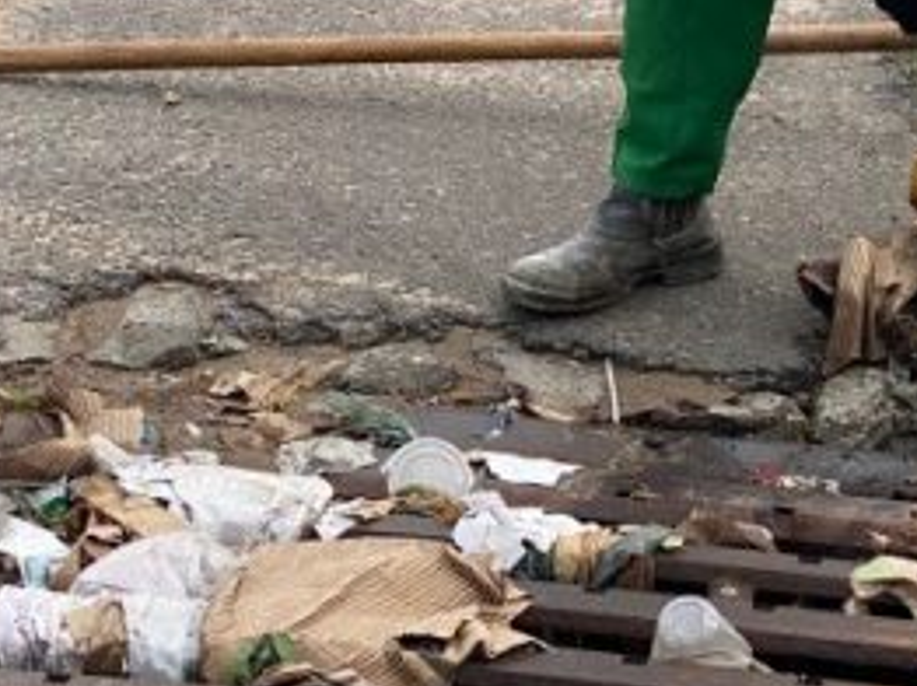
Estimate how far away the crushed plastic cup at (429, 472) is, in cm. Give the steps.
Endpoints: (381, 468), (476, 476)
Real span ≈ 11.6 cm
Span in the image = sqrt((476 - 381)^2 + (476 - 468)^2) = 95 px
Focal length ≈ 3040 px
Distance = focal length * real span / span in the image = 3040 * 11.6 / 95 = 371.2 cm
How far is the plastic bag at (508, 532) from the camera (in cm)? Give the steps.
Endpoints: (469, 496), (579, 531)
Real span ≈ 13.5 cm
Span in the image = sqrt((579 - 469)^2 + (531 - 496)^2) = 115 px
Distance = focal length * real span / span in the image = 3040 * 13.5 / 115 = 356.9 cm
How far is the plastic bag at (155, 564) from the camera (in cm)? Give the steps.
Endpoints: (83, 568), (231, 574)
Real span ≈ 16.6 cm
Span in the image = sqrt((231 - 83)^2 + (574 - 568)^2) = 148 px
Distance = focal length * real span / span in the image = 3040 * 16.6 / 148 = 341.0 cm
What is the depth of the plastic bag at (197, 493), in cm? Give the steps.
Endpoints: (92, 455), (333, 497)
Real span ≈ 29.0 cm
Span in the image = sqrt((333 - 92)^2 + (497 - 455)^2) = 245 px
Distance = focal length * real span / span in the image = 3040 * 29.0 / 245 = 359.8 cm
